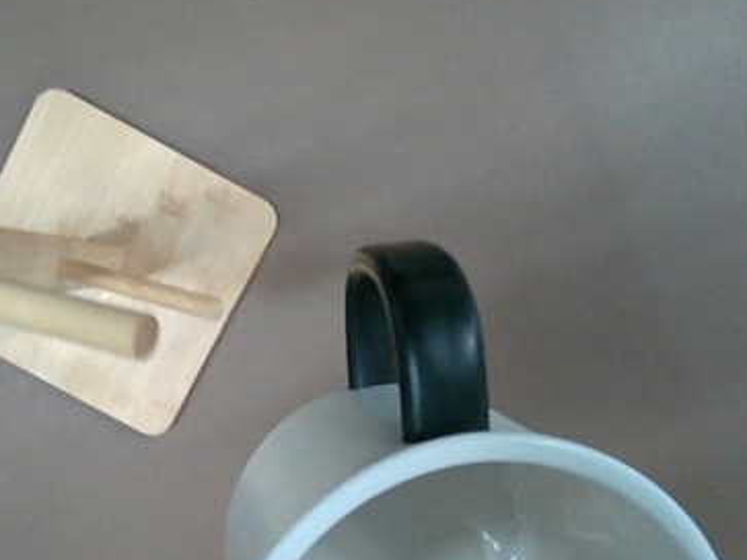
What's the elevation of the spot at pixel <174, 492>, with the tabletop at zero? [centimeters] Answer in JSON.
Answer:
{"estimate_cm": 0}
